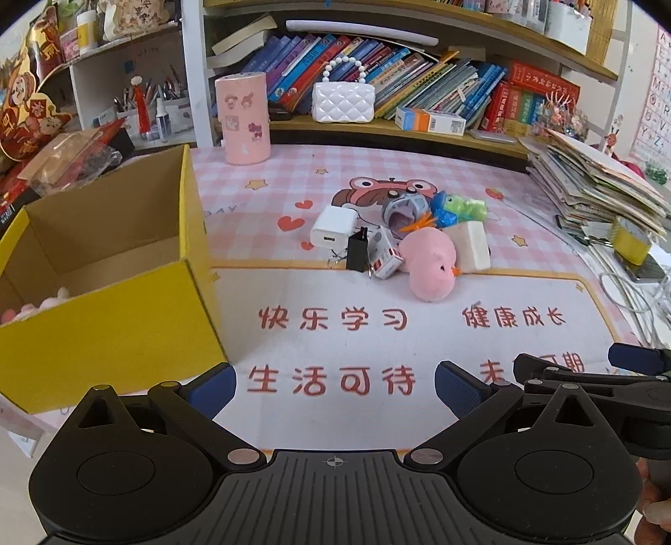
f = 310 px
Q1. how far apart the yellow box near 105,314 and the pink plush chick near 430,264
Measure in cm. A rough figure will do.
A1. About 27 cm.

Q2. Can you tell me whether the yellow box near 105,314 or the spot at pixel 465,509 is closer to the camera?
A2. The spot at pixel 465,509.

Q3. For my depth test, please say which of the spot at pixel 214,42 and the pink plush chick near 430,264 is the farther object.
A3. The spot at pixel 214,42.

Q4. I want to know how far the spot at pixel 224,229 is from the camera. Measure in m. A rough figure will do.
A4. About 0.38 m.

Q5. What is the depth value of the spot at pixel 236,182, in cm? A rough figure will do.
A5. About 47 cm.

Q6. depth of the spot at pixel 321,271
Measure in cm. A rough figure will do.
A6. About 33 cm.

